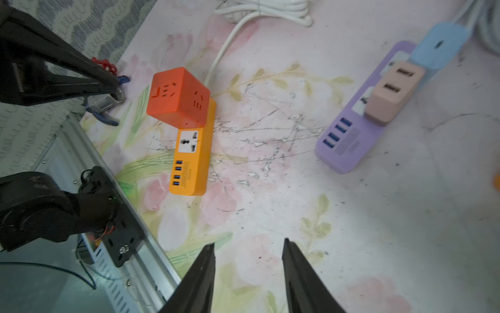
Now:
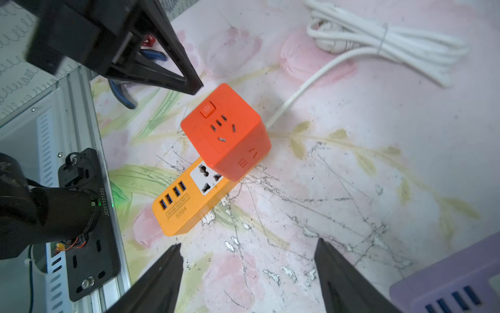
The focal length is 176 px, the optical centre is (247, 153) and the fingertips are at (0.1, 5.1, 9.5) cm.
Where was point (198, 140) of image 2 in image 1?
[156, 113]
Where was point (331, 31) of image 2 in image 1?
[227, 7]
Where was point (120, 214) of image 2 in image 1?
[132, 199]
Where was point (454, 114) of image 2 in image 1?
[319, 36]
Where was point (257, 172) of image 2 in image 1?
[215, 124]
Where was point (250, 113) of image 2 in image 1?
[179, 74]
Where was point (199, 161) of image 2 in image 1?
[178, 137]
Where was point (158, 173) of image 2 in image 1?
[149, 159]
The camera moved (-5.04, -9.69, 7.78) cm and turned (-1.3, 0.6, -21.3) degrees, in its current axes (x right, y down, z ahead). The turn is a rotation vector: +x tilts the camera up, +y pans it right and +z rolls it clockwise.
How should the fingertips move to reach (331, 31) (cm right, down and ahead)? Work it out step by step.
Match in image 1: (227, 7)
Lens distortion: small, but non-square pixels can throw off triangulation
Estimated depth ≈ 23.1 cm
Right of the camera ≈ 11.1 cm
Down from the camera ≈ -15.0 cm
Offset = (right, down, depth) − fingertips = (11.1, -15.0, 23.1) − (0.1, 5.1, 9.5) = (11.0, -20.1, 13.6) cm
Between the fingers? no
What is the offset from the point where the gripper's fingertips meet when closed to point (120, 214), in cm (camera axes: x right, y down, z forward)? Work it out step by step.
Match in image 1: (132, 199)
Lens distortion: small
Corrected for the turn = (132, 199) rotated by (1.3, -0.6, 21.3) degrees = (122, 150)
Shift in y = 150 − 214 = -64 px
Pixels from centre = 150 − 153 = -3 px
Depth = (focal length × move down − pixels from centre × move ahead) ÷ shift = (176 × (-9.69) − (-3) × 7.78) ÷ (-64) = (-1705.44 − (-23.34)) ÷ (-64) = -1682.1 ÷ (-64) = 26.3 cm
Right of the camera ≈ -19.0 cm
Down from the camera ≈ 8.6 cm
Offset = (right, down, depth) − fingertips = (-19.0, 8.6, 26.3) − (0.1, 5.1, 9.5) = (-19.1, 3.5, 16.8) cm
Between the fingers? no
